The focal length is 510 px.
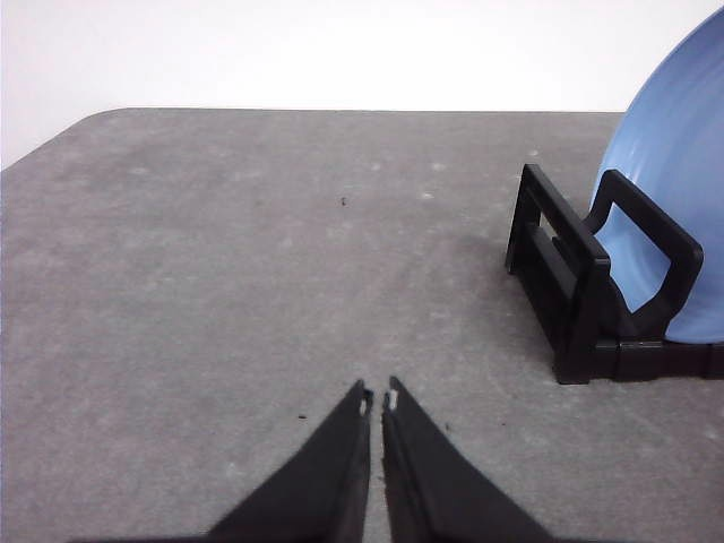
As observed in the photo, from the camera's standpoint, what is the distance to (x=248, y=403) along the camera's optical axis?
0.875ft

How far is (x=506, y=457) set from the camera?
0.789 ft

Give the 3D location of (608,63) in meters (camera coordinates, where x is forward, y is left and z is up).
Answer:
(0.662, -0.297, 0.265)

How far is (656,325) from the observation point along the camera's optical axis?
10.69 inches

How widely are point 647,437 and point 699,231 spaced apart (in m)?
0.134

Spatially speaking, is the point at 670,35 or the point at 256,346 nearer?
the point at 256,346

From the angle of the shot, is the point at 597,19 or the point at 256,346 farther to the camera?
the point at 597,19

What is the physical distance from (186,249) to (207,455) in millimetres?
196

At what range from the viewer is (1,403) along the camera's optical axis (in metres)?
0.266

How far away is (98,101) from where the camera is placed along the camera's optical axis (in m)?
0.686

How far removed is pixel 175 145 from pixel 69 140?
12.8 cm

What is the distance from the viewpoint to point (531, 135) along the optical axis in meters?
0.613

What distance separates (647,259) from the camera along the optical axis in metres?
0.316

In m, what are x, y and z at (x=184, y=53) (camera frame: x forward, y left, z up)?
(0.656, 0.243, 0.275)

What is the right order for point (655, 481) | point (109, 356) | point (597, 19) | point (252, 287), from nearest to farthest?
point (655, 481), point (109, 356), point (252, 287), point (597, 19)

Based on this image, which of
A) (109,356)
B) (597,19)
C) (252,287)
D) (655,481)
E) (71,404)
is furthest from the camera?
(597,19)

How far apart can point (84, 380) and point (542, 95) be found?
2.052 feet

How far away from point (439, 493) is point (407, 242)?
0.333 metres

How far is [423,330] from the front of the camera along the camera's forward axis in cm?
31.6

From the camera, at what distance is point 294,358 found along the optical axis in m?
0.295

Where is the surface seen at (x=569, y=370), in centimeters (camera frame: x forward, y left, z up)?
(27.7, -10.4, -5.4)

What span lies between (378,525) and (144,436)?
12.1 centimetres

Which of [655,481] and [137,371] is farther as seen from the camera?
[137,371]
